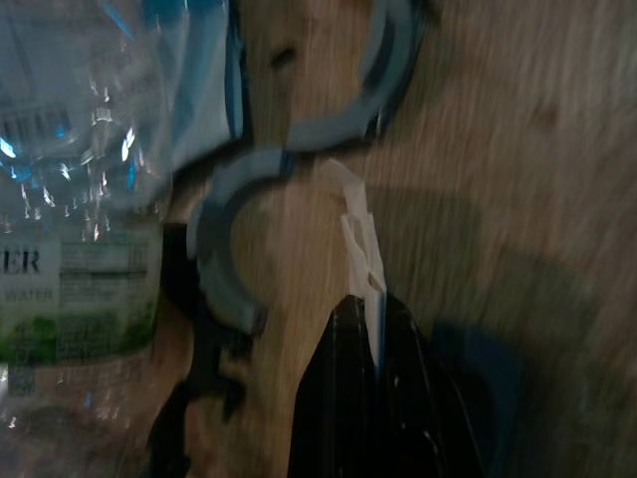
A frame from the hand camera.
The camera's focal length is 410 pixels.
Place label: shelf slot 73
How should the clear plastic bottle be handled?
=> Grip it gently around the middle so the thin plastic doesn't get crushed.
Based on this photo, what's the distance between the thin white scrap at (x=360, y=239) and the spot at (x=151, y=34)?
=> roughly 153 mm
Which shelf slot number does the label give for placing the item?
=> Slot 73
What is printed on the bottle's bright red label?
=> The label is green and white, not red; it says "WATER".
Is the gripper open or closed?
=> Closed, or nearly so.
